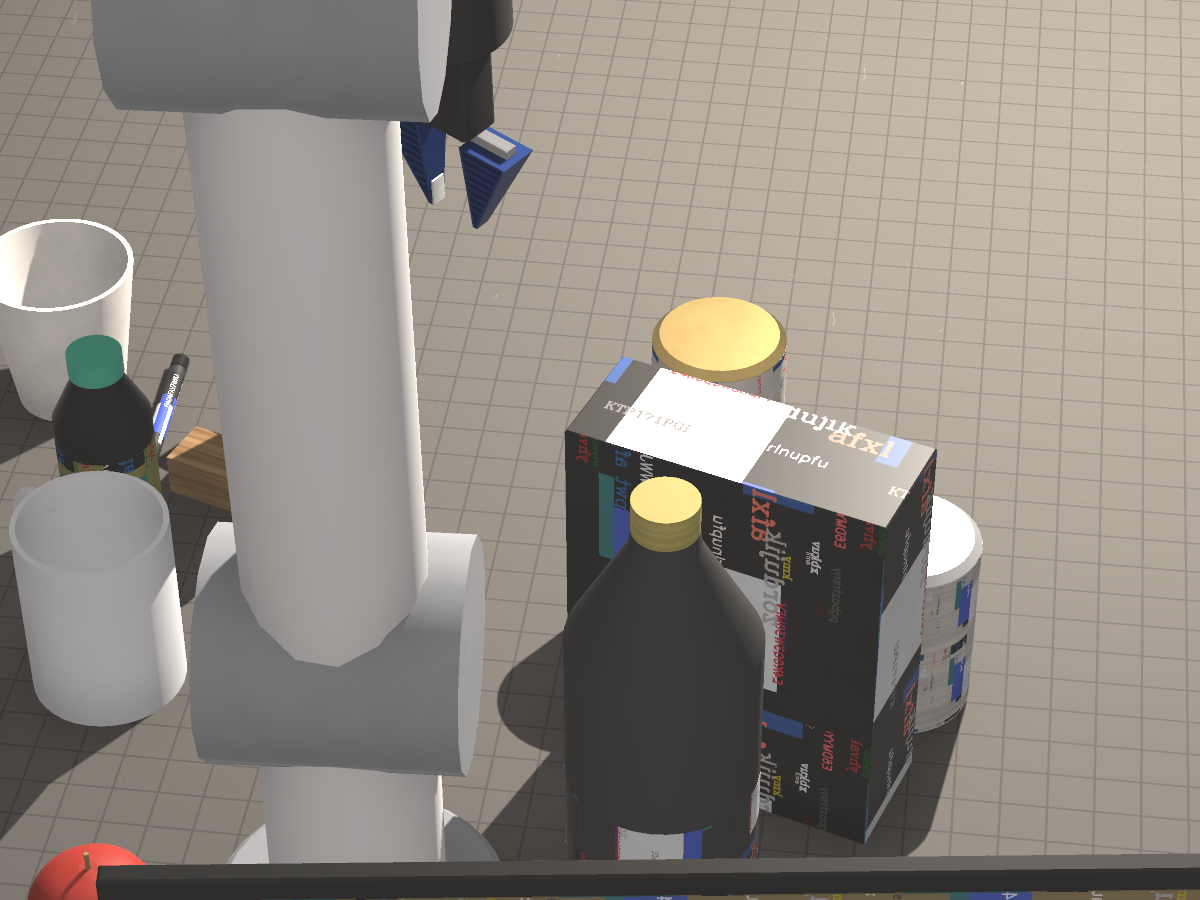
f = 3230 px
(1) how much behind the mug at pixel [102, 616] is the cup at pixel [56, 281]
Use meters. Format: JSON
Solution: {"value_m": 0.26}
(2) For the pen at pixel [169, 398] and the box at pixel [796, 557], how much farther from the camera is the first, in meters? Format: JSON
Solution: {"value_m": 0.36}
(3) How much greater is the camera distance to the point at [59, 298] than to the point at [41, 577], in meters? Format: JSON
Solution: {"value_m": 0.28}
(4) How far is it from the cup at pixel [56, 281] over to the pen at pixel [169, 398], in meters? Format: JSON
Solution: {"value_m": 0.10}
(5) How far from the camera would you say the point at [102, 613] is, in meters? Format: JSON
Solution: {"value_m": 1.64}
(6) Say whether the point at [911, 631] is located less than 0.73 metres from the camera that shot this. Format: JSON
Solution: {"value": false}
